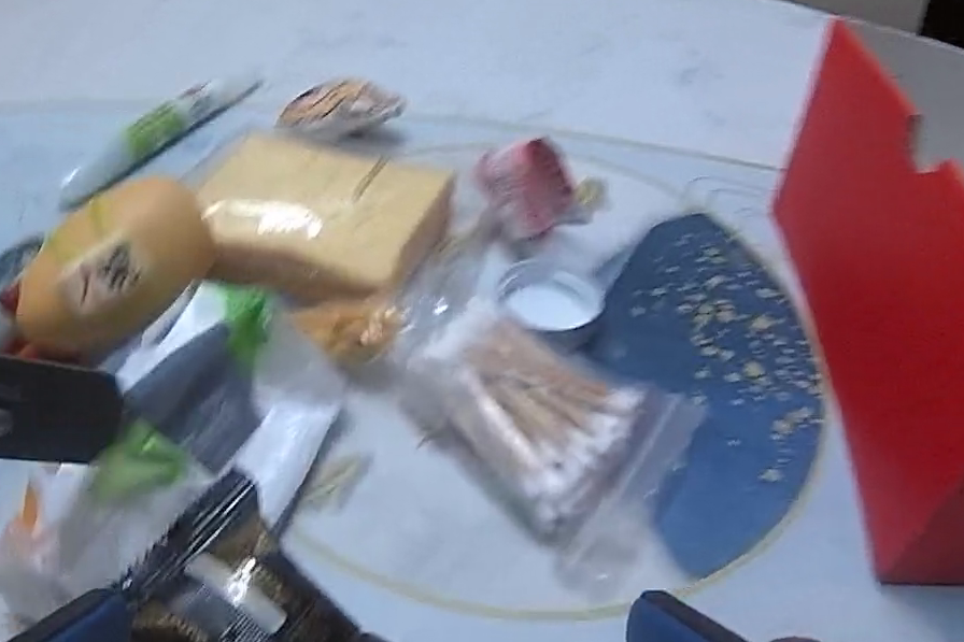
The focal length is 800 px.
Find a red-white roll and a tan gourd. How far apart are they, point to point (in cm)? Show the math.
Red-white roll: at (524, 183), depth ≈ 30.3 cm
Tan gourd: at (115, 269), depth ≈ 24.8 cm
Difference in the image plane ≈ 14.9 cm
Depth difference = 30.3 - 24.8 = 5.5 cm
Distance = √(difference in the image plane² + depth difference²) = √(14.9² + 5.5²) = 15.9 cm
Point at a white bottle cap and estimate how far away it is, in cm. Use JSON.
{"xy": [551, 301], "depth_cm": 30.6}
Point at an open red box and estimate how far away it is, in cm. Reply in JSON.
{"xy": [927, 344], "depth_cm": 21.2}
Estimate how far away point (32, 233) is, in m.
0.350
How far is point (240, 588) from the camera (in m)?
0.192
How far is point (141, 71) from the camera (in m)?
0.453
